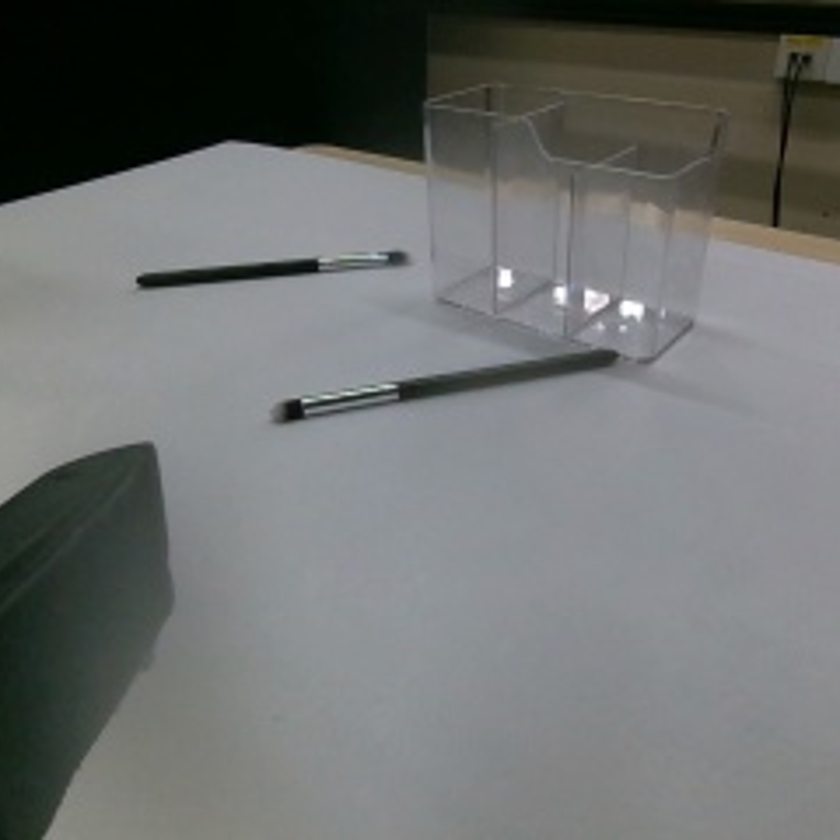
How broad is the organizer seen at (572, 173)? 130 millimeters
